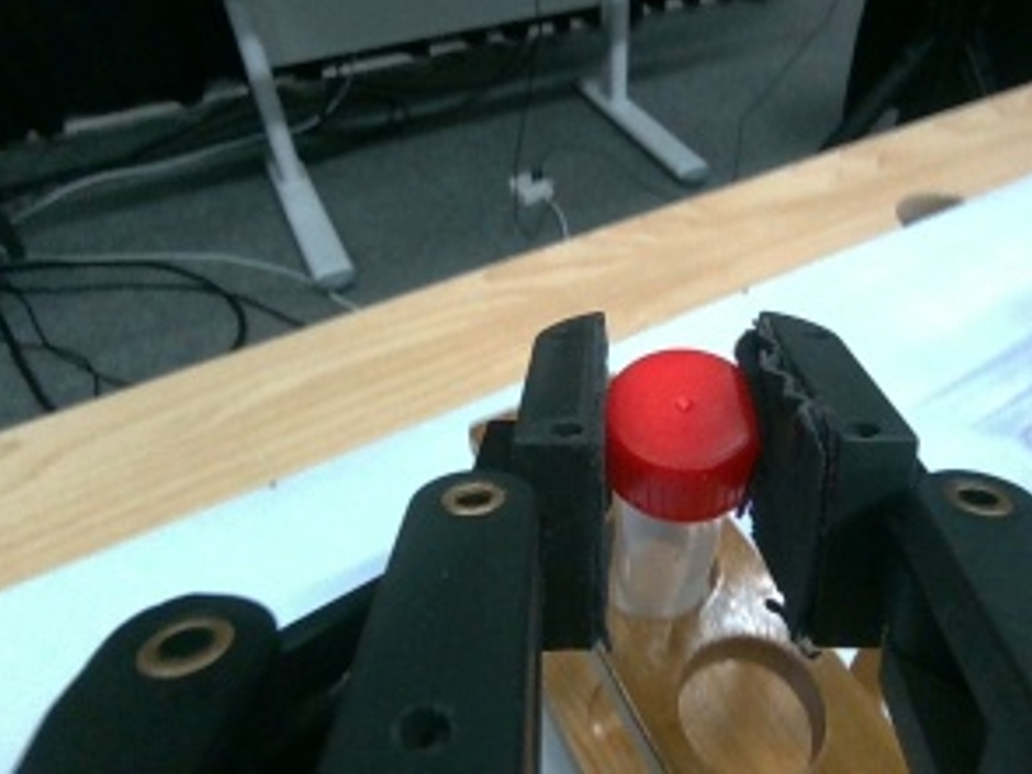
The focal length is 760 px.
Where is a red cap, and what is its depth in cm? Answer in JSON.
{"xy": [683, 422], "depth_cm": 8.4}
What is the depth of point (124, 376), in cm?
116.6
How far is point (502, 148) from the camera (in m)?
1.677
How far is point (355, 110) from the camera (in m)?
1.813
